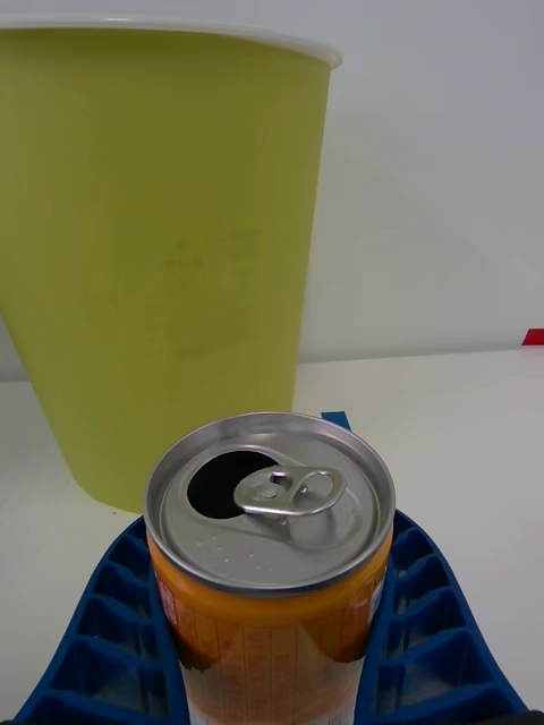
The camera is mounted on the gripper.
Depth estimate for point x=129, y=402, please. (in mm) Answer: ~216 mm
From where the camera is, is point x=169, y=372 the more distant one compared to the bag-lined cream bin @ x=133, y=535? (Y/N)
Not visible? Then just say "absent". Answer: absent
